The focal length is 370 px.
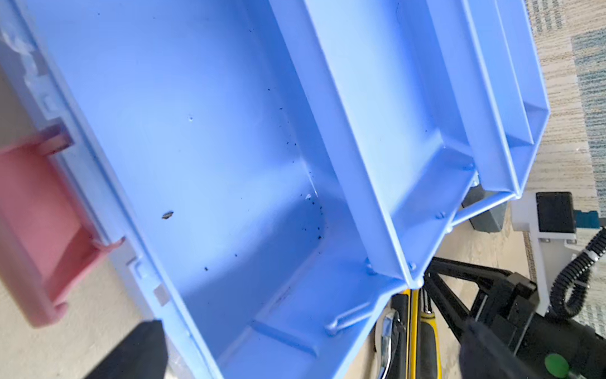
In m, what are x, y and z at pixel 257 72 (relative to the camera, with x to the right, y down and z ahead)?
(-0.031, -0.076, 0.248)

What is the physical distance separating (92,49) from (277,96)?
4.63 inches

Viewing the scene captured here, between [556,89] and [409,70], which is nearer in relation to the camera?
[409,70]

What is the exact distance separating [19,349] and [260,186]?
0.452ft

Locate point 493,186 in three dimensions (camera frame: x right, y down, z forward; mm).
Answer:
(118, -3, 232)

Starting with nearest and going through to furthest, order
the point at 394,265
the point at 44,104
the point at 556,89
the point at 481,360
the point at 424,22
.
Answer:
the point at 481,360 < the point at 44,104 < the point at 394,265 < the point at 424,22 < the point at 556,89

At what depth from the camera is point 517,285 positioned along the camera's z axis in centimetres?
32.5

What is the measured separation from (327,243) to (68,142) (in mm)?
201

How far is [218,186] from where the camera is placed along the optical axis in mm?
230

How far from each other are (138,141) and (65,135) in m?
0.079

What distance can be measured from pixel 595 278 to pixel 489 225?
31.6 cm

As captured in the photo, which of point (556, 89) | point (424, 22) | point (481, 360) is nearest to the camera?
point (481, 360)

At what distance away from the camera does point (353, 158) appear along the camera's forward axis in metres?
0.176

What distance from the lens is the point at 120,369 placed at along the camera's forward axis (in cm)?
8.3

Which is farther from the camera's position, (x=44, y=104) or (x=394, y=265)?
(x=394, y=265)

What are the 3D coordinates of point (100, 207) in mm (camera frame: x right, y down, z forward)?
(-64, 4, 122)

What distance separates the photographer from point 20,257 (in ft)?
0.354

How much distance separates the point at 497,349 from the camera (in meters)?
0.084

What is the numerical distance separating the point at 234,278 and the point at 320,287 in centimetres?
5.5

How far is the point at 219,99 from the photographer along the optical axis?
0.229 metres

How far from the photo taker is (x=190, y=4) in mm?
215

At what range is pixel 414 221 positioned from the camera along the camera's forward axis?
23.6cm

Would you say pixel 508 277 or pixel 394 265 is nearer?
pixel 394 265
